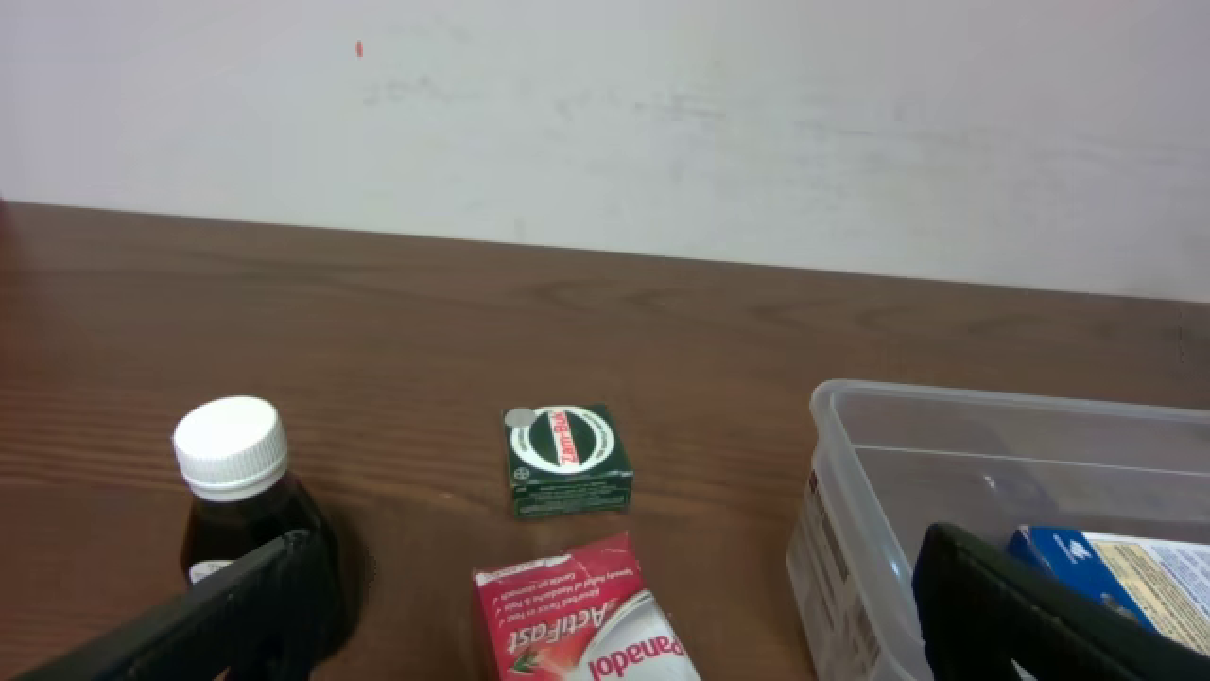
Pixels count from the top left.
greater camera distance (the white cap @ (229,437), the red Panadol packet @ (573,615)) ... red Panadol packet
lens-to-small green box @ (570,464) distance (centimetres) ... 32
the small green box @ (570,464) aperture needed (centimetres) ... 6
